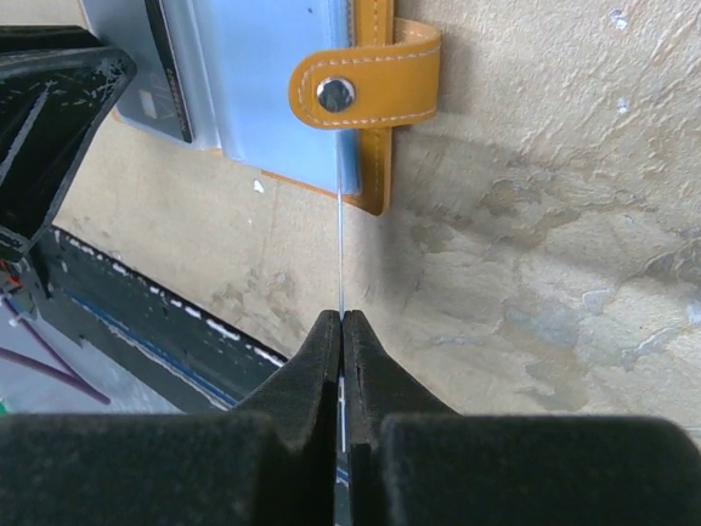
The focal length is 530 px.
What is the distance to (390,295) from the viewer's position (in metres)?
0.205

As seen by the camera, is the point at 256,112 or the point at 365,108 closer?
the point at 365,108

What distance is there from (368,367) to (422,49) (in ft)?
0.266

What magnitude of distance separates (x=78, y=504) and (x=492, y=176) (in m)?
0.142

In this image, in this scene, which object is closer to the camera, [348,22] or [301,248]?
[348,22]

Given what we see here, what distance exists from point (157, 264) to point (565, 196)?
240 millimetres

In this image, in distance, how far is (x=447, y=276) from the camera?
7.21 inches

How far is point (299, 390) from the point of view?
0.087 m

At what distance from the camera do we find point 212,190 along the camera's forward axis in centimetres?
24.1

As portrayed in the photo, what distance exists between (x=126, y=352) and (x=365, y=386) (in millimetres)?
351

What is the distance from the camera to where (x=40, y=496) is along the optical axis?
0.101 ft

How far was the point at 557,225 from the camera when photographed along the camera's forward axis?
0.150 meters

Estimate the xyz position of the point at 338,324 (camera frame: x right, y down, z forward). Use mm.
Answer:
(-3, 15, 128)

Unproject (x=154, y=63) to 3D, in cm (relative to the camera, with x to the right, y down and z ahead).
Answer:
(-7.4, -7.5, 19.8)

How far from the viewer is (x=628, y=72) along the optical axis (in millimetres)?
121

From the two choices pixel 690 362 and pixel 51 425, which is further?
pixel 690 362

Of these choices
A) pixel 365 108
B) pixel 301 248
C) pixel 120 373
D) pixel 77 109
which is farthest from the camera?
pixel 120 373

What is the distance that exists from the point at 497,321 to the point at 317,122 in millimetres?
92

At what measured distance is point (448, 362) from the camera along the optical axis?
204 mm

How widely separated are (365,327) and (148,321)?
266 millimetres

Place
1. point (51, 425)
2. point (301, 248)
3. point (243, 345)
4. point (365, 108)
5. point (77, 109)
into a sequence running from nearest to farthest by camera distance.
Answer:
1. point (51, 425)
2. point (365, 108)
3. point (77, 109)
4. point (301, 248)
5. point (243, 345)

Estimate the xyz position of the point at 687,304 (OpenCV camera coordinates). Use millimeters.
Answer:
(89, 11, 139)

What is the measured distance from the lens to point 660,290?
0.141m
